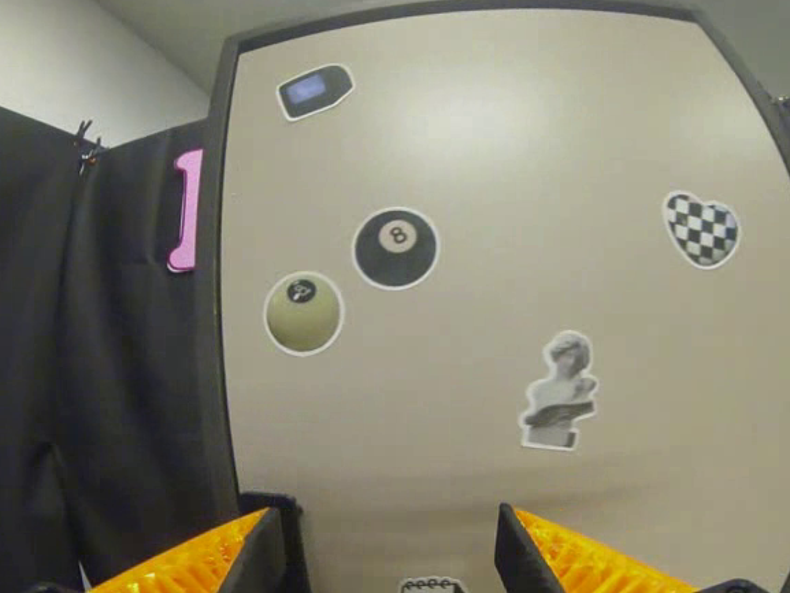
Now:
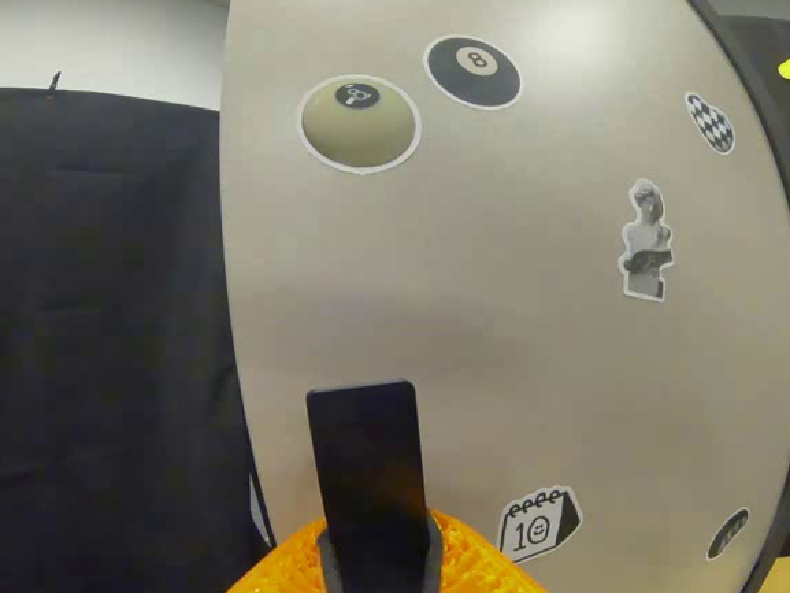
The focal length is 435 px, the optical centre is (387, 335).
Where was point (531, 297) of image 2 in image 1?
[365, 439]
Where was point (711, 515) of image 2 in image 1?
hidden
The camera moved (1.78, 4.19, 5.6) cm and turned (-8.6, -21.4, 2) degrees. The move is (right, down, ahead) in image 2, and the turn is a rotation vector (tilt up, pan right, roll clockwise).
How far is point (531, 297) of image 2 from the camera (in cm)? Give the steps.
Match in image 1: (365, 439)
Lens distortion: too large to triangulate
Depth by eye ≈ 15.2 cm
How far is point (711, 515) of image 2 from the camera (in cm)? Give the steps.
Match in image 1: hidden, so can't triangulate
Depth by eye ≈ 18.3 cm
